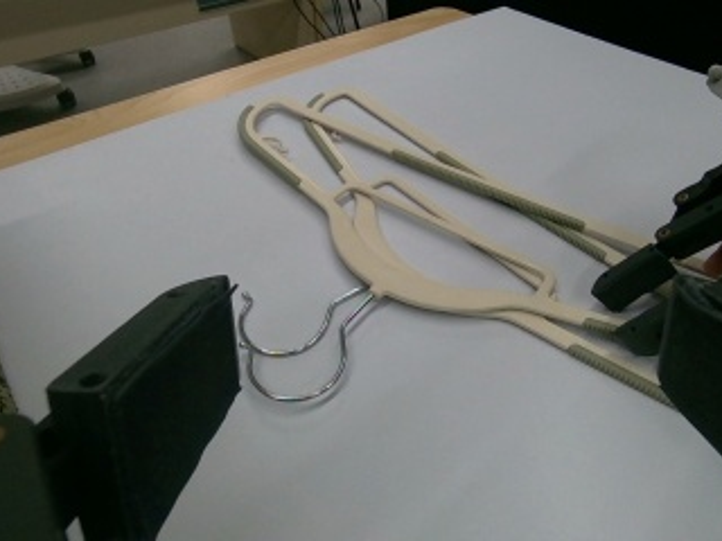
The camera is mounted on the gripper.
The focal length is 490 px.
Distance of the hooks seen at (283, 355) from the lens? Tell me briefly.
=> The hooks seen at (283, 355) sits 24.8 centimetres from the camera.
